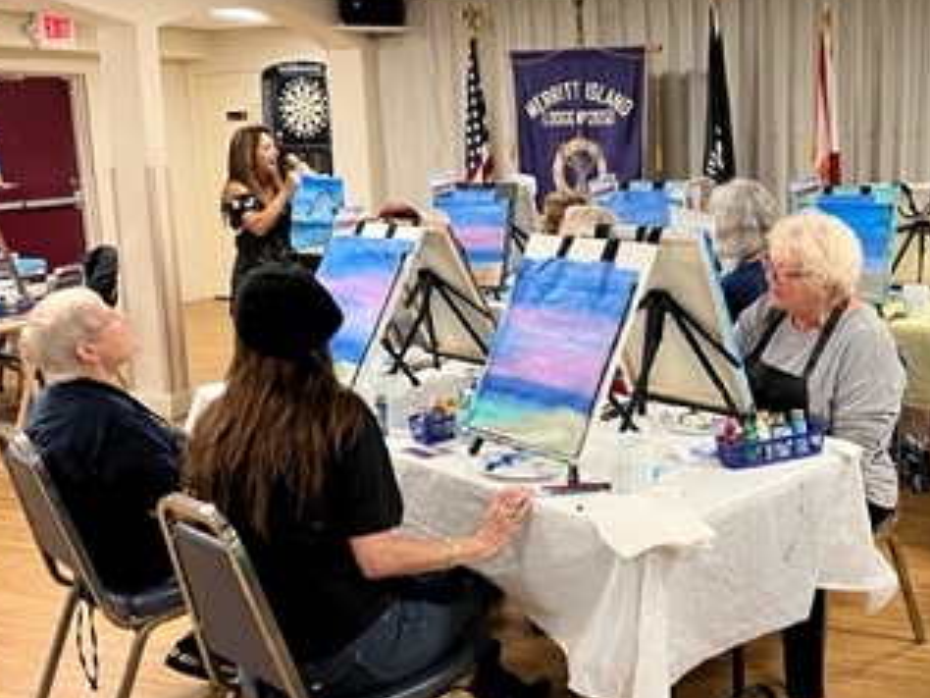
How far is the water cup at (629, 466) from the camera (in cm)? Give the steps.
Opposite edges: (632, 431), (632, 492)
Actual size ≈ 12.7 cm
Size in the image = 492 - 431 = 61 px
Focal length ≈ 1060 px
Distance from the camera = focal length * actual size / size in the image = 1060 * 12.7 / 61 = 220.7 cm
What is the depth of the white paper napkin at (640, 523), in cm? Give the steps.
Opposite edges: (581, 505), (715, 536)
Actual size ≈ 26.2 cm
Size in the image = sqrt((715 - 581)^2 + (536 - 505)^2) = 138 px
Distance from the camera = focal length * actual size / size in the image = 1060 * 26.2 / 138 = 201.2 cm
